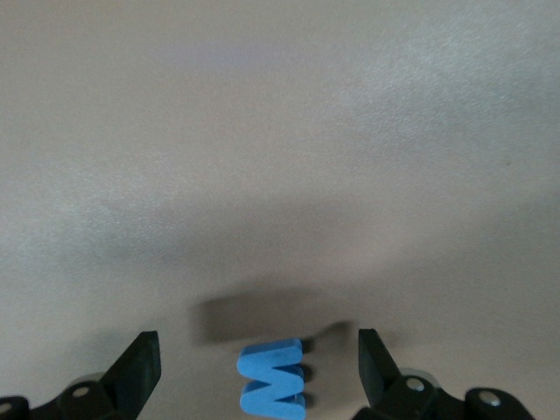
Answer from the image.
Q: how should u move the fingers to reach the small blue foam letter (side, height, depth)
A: Approximately 0.7cm to the right, 2.7cm down and 0.7cm back.
